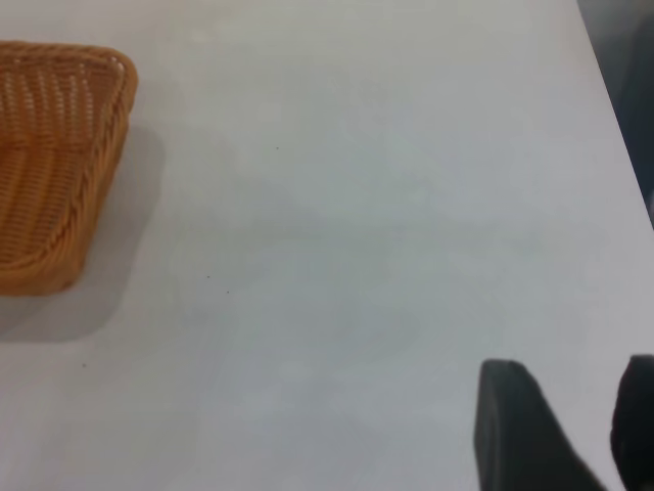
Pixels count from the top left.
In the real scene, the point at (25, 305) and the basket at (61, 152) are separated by 133 millimeters, point to point.
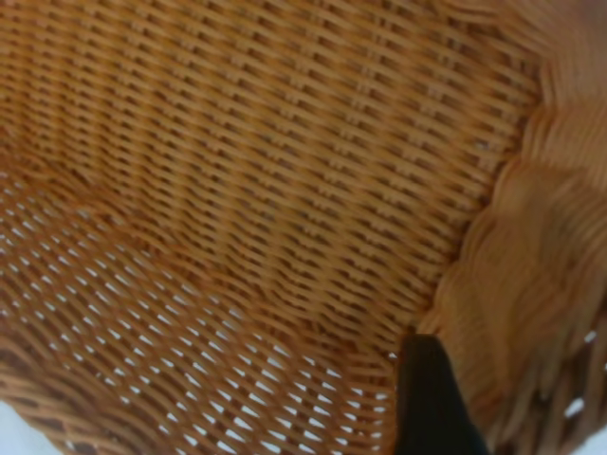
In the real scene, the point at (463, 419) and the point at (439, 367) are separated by 17 millimeters, point to point.
